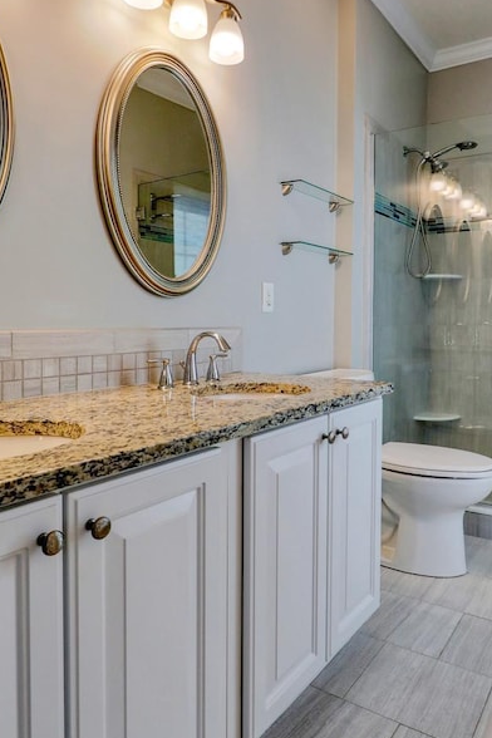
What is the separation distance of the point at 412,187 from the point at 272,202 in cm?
130

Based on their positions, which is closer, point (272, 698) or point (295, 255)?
point (272, 698)

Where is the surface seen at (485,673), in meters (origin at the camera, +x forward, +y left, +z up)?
(1.69, -0.70, -0.89)

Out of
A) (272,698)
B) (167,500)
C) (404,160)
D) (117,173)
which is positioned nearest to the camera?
(167,500)

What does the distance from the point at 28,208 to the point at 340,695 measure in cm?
151

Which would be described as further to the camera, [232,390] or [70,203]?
[232,390]

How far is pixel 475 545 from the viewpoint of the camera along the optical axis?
262 cm

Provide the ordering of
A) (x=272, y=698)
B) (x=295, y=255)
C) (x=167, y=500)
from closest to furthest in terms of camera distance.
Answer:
1. (x=167, y=500)
2. (x=272, y=698)
3. (x=295, y=255)

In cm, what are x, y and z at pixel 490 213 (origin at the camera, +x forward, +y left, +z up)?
(303, -133, 85)

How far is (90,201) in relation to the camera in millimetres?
1435

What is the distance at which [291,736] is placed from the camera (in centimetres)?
144

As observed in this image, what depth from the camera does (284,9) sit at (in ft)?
7.11

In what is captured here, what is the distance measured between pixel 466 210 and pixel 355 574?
2.26 meters

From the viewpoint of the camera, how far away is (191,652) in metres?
1.01

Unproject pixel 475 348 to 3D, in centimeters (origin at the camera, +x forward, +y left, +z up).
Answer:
(313, -127, 12)

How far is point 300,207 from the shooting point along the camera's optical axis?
2.32 metres

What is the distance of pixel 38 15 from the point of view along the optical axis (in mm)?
1274

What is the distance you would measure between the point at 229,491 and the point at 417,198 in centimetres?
255

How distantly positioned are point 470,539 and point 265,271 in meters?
1.63

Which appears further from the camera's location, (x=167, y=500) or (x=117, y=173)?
(x=117, y=173)

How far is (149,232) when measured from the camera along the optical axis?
5.27ft

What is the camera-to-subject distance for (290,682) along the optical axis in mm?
1316

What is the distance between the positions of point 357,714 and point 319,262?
5.52ft
